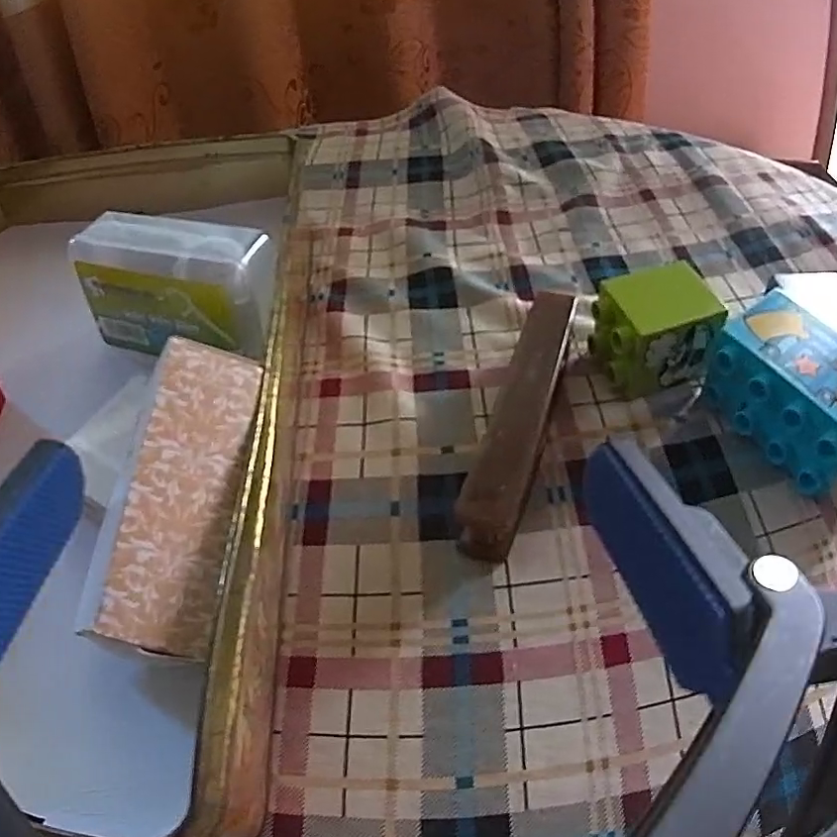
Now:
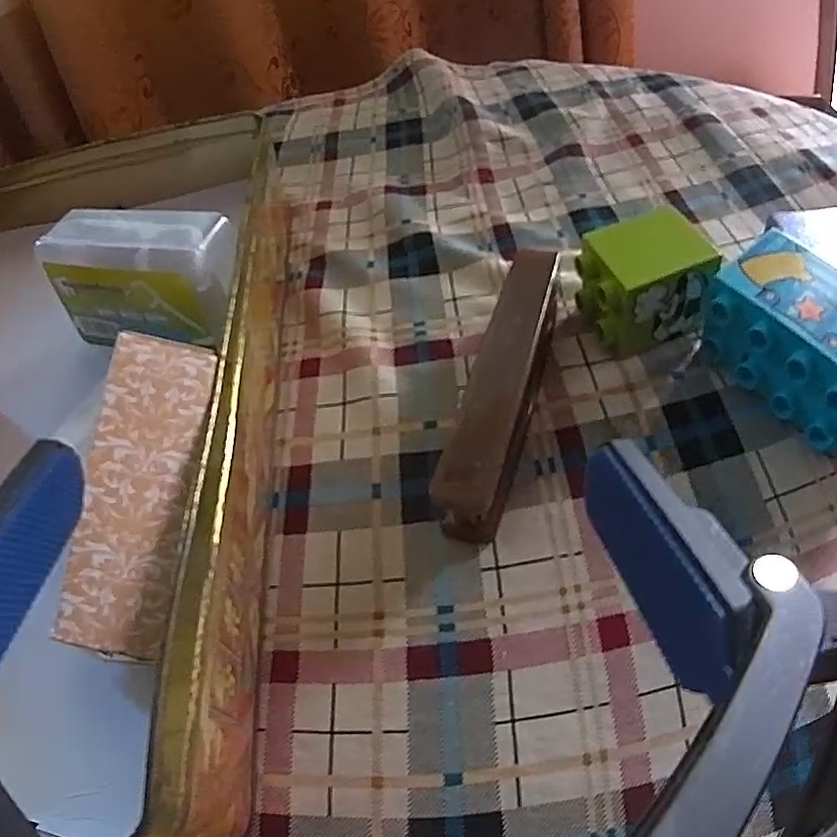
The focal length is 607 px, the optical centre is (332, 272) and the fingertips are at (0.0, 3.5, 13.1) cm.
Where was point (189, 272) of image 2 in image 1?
[228, 285]
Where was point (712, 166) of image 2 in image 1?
[719, 226]
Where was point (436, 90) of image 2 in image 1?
[459, 130]
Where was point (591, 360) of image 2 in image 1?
[600, 399]
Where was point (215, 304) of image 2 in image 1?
[251, 318]
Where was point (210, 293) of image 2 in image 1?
[246, 307]
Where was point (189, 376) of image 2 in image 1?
[237, 386]
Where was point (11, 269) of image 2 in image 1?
[27, 264]
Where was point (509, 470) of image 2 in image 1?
[525, 494]
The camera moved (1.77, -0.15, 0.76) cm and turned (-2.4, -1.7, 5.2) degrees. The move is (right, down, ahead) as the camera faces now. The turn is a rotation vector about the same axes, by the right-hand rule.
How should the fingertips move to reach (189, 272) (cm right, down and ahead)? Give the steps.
Match in image 1: (228, 285)
Lens distortion: small
Corrected for the turn = (228, 285) rotated by (2.4, 1.7, -5.2) degrees = (247, 268)
Disparity in x = 247 - 189 = 58 px
Pixels from centre = 247 - 332 = -85 px
Depth = (focal length * move right - pixels from centre * move ahead) / disparity = (607 * 1.77 - (-85) * 0.76) / 58 = (1074.39 - (-64.6)) / 58 = 1138.99 / 58 = 19.6 cm
Right of the camera = (x - centre x) * depth / focal length = (189 - 332) * 19.6 / 607 = -4.6 cm
Down from the camera = (y - centre y) * depth / focal length = (272 - 272) * 19.6 / 607 = 0.0 cm
Offset = (right, down, depth) - fingertips = (-4.6, 0.0, 19.6) - (0.0, 3.5, 13.1) = (-4.6, -3.5, 6.5) cm
Between the fingers? no
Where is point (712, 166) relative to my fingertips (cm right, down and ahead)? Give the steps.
Match in image 1: (719, 226)
Lens distortion: too large to triangulate
Estimated depth: about 24.2 cm
Right of the camera: about 17.9 cm
Down from the camera: about -5.0 cm
Offset = (right, down, depth) - fingertips = (17.9, -5.0, 24.2) - (0.0, 3.5, 13.1) = (17.9, -8.5, 11.1) cm
Between the fingers? no
